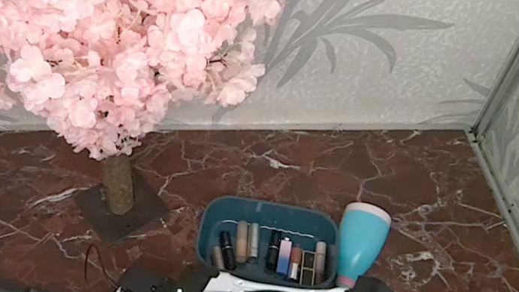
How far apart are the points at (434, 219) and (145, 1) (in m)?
0.737
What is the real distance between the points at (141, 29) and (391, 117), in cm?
77.1
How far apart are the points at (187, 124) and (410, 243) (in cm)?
53.6
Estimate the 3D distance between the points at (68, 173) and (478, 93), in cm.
90.1
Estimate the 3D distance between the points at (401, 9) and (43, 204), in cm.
79.3
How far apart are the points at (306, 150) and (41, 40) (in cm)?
69.2
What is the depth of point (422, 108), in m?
1.243
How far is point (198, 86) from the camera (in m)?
0.761
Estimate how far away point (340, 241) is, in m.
0.988
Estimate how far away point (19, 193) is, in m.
1.127
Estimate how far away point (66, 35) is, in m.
0.677
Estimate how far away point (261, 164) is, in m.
1.173
